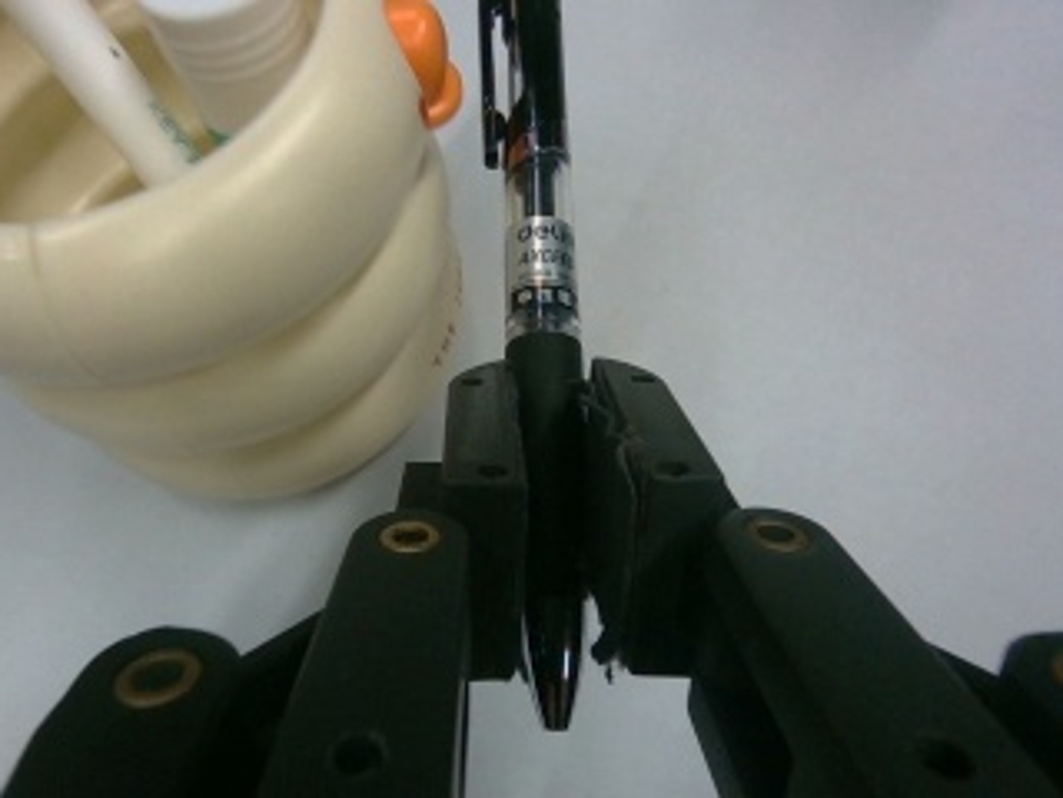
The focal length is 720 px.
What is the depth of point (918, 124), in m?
0.215
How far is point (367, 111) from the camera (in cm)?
10.8
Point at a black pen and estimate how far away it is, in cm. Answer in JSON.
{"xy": [526, 141], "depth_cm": 10.2}
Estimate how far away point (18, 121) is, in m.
0.152
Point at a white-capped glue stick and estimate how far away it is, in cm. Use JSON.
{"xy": [151, 141], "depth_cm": 13.4}
